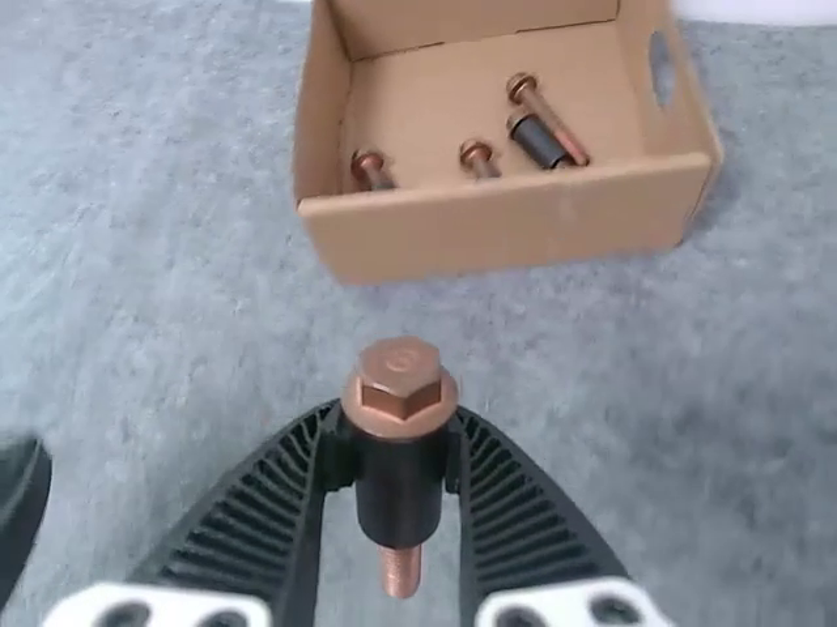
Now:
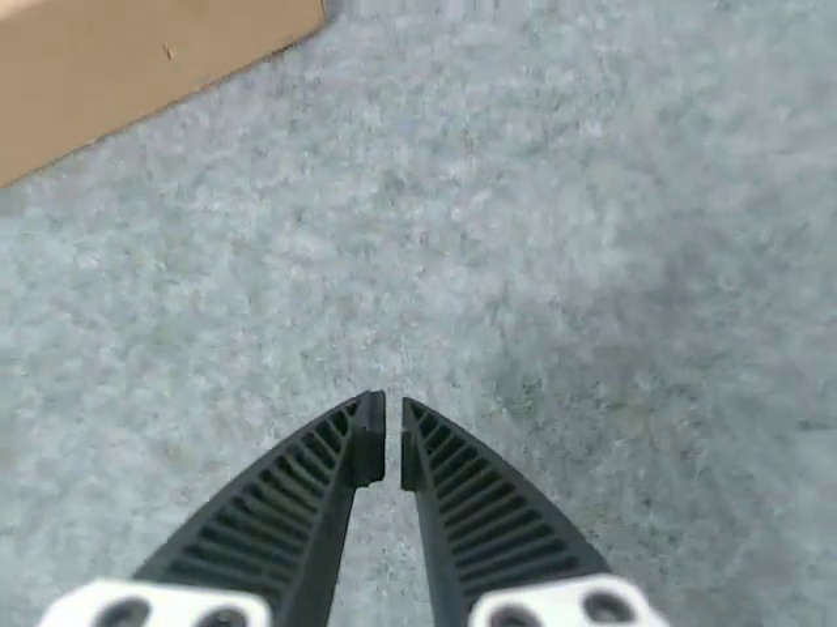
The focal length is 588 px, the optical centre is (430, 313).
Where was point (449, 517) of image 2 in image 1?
on the gripper
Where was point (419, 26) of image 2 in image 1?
[756, 276]
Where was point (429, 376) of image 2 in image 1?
[685, 601]
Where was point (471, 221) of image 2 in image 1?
[760, 476]
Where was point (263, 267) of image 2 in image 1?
[566, 438]
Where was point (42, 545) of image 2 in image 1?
[341, 591]
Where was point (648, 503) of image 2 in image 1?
out of view
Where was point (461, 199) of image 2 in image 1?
[755, 452]
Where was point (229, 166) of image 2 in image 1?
[559, 338]
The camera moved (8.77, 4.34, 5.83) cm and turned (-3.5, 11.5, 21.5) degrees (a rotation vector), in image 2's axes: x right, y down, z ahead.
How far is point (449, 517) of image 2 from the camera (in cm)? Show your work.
Same point in image 1: it moves with the camera, so can't triangulate
Depth ≈ 9.5 cm
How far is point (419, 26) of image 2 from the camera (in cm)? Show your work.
Same point in image 1: (756, 276)
Lens distortion: small
Without the rotation = (756, 276) rotated by (3.5, -11.5, -21.5) degrees = (581, 157)
Parallax in x = 581 - 419 = 162 px
Pixels from centre = 581 - 430 = 151 px
Depth = (focal length × move right - pixels from centre × move ahead) / parallax = (588 × 8.77 - 151 × 5.83) / 162 = (5156.76 - 880.33) / 162 = 4276.43 / 162 = 26.4 cm
